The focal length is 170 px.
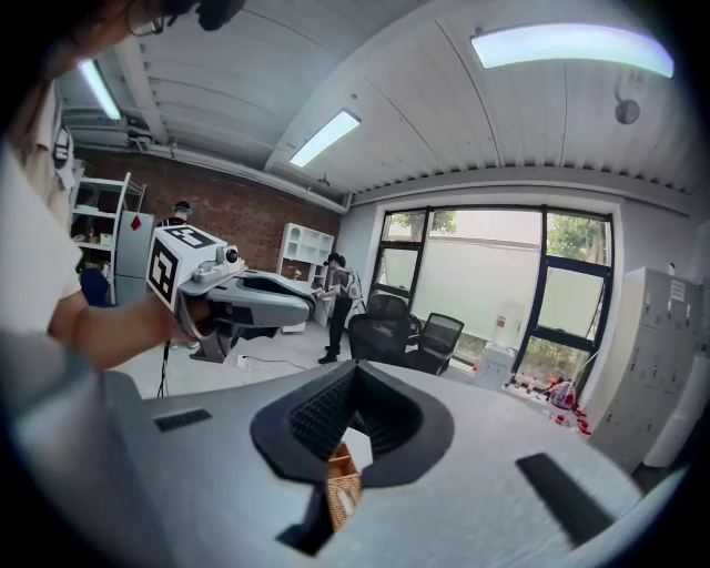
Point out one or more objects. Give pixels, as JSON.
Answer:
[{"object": "box", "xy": [341, 495]}]

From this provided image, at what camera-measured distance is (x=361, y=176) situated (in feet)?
8.88

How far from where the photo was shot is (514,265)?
5.505 feet

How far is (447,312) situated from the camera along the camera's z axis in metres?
2.31

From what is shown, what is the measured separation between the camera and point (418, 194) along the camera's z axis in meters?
2.46

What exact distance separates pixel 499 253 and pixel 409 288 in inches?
58.89

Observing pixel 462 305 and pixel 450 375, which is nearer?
pixel 450 375

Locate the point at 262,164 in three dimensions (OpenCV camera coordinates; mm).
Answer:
(-1823, -2163, 2564)

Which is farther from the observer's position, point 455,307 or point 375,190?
point 375,190

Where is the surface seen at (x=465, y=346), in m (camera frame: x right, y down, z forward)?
(1.519, 0.970, 2.041)

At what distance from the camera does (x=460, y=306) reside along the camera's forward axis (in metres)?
2.17

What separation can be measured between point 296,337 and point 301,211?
98.28 inches

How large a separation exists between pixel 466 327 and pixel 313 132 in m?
3.34

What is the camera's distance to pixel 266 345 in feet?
7.05

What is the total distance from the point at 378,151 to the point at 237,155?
8.287 feet

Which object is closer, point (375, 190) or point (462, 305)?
point (462, 305)

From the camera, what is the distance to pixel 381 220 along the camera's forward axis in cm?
326.0

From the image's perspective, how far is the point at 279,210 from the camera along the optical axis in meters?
2.98
